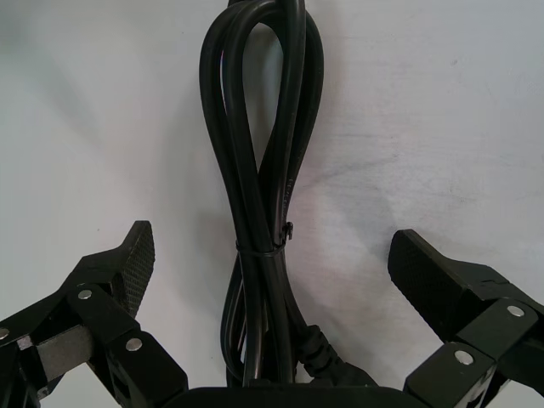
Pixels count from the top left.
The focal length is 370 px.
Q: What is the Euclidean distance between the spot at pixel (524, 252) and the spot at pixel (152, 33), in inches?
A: 6.8 inches.
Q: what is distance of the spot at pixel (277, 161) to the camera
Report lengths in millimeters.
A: 135 millimeters.
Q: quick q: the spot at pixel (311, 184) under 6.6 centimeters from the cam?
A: No.
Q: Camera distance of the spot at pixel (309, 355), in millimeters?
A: 159 millimeters.
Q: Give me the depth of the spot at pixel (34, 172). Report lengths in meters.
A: 0.197 meters.
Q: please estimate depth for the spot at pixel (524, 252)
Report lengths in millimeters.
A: 143 millimeters.
